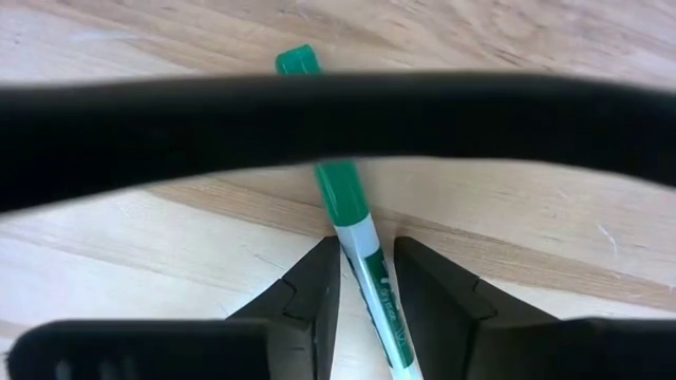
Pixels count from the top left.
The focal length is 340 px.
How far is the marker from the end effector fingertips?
3.2 cm.

